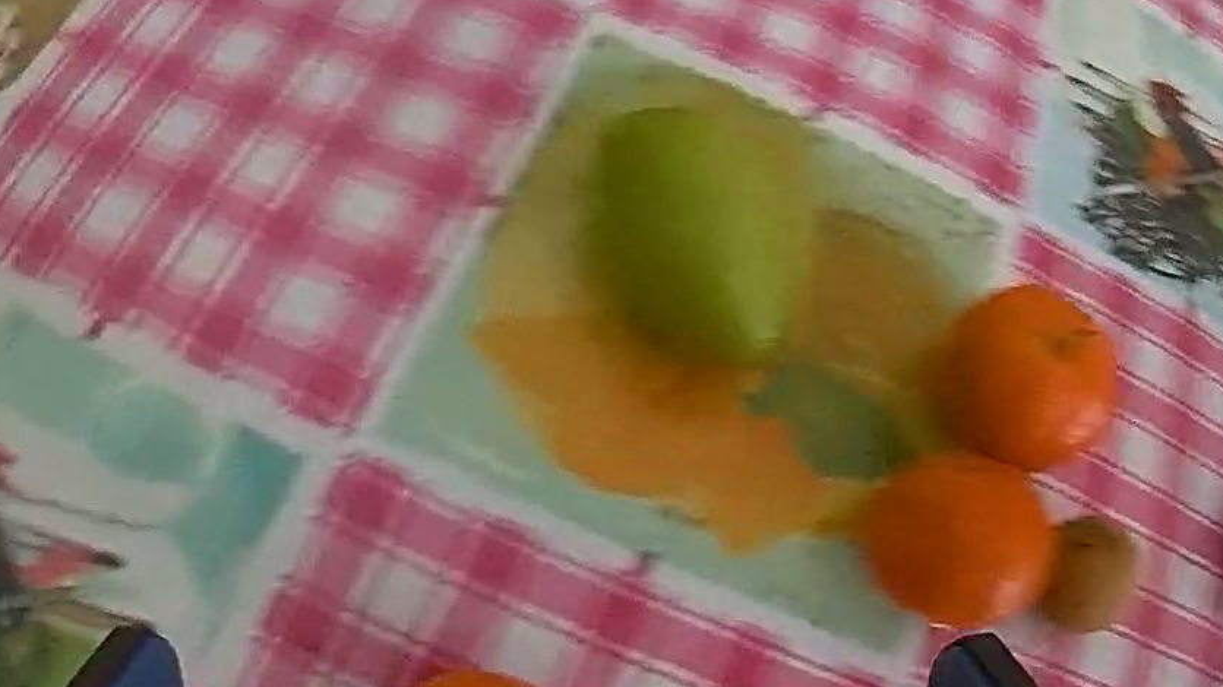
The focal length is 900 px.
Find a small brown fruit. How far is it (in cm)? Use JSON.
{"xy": [1096, 566], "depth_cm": 15.5}
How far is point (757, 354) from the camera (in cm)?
16.7
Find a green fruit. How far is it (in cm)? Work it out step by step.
Pixel: (705, 217)
Opposite edges: (689, 359), (712, 107)
Size in the image = sqrt((712 - 689)**2 + (359 - 107)**2) = 253 px
Real size ~ 4.9 cm
Distance = focal length * real size / size in the image = 900 * 4.9 / 253 = 17.4 cm
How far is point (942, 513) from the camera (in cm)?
14.8
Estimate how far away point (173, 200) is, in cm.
18.6
